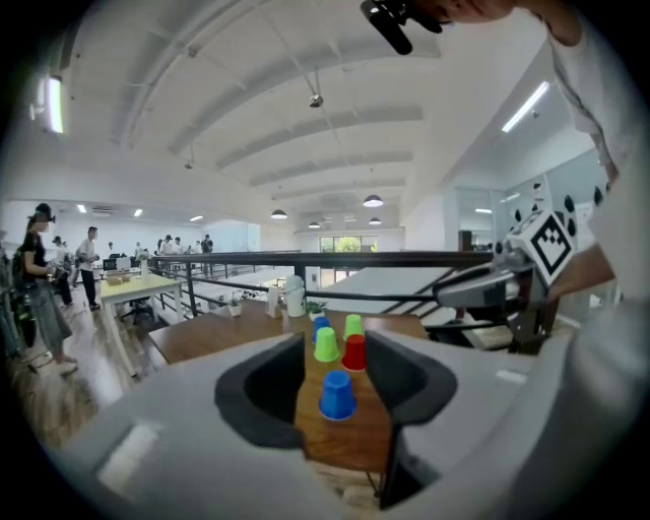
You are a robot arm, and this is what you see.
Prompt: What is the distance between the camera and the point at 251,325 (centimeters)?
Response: Somewhere near 55.5 centimeters.

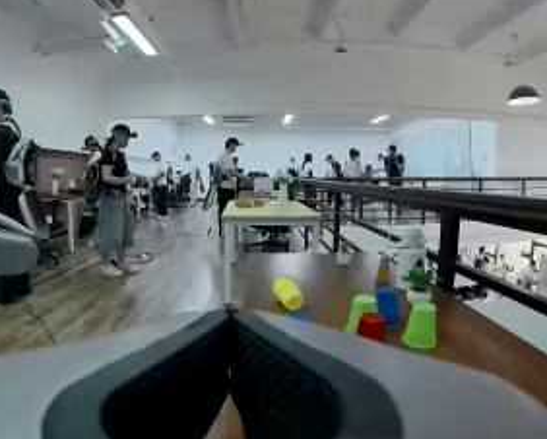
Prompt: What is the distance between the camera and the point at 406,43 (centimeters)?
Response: Somewhere near 421.7 centimeters.

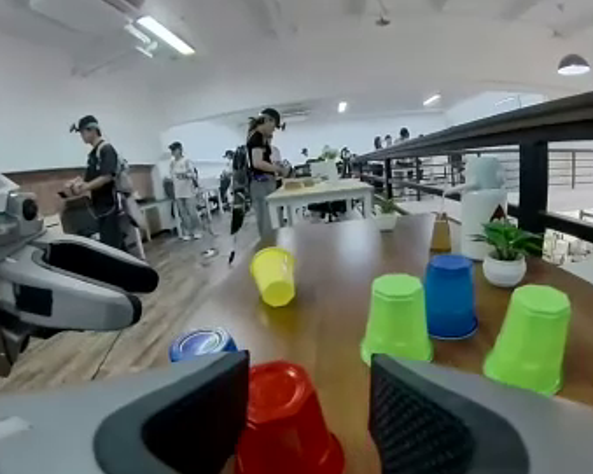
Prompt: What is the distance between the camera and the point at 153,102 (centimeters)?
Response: Somewhere near 432.2 centimeters.

